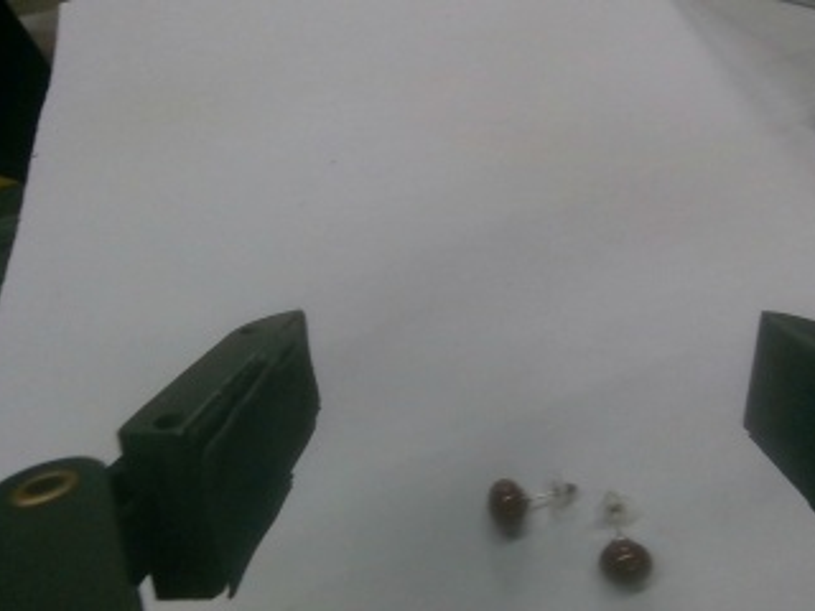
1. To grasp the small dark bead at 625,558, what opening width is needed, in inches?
approx. 0.4 in
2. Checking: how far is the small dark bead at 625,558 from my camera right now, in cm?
approx. 12.6 cm
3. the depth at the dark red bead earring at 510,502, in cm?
approx. 12.7 cm
